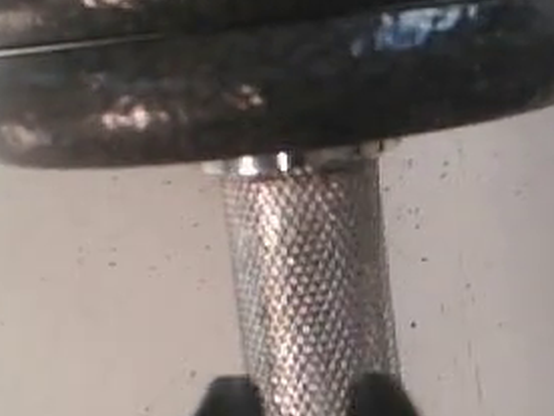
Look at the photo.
The estimated depth of the surface at (x=350, y=13) from the camera is 4 inches.
Looking through the camera, the dumbbell bar near (x=310, y=290) is about 4 inches away.
The surface at (x=103, y=256) sits 8 inches from the camera.
